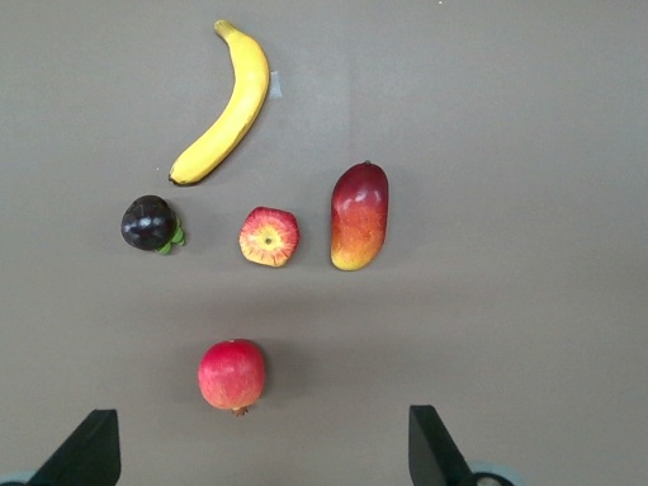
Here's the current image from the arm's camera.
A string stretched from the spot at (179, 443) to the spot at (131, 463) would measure 69 mm.
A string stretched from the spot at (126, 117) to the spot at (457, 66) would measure 391 mm.
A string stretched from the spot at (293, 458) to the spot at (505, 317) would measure 318 mm.
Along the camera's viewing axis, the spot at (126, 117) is 563 mm out.
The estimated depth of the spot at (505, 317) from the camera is 612 mm.
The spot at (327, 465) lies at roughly 629 mm from the camera.
